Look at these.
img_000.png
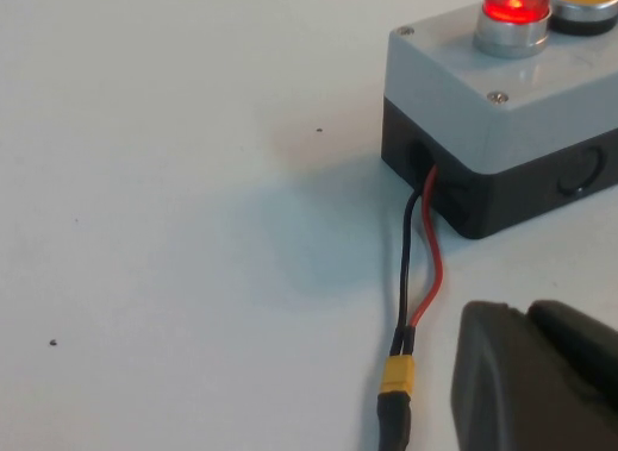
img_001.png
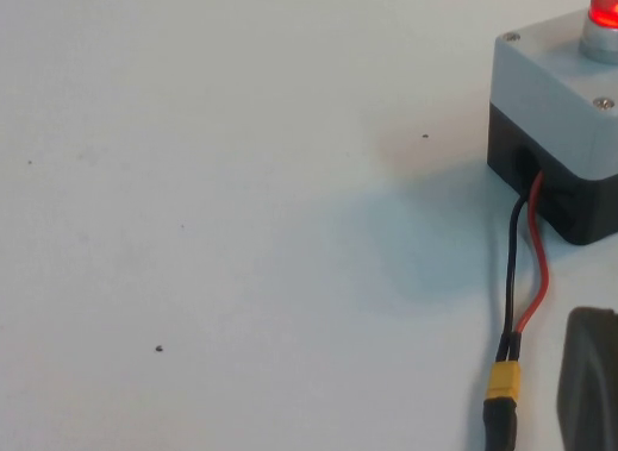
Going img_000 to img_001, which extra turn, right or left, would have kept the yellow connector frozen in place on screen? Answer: right
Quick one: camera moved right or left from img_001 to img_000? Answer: right
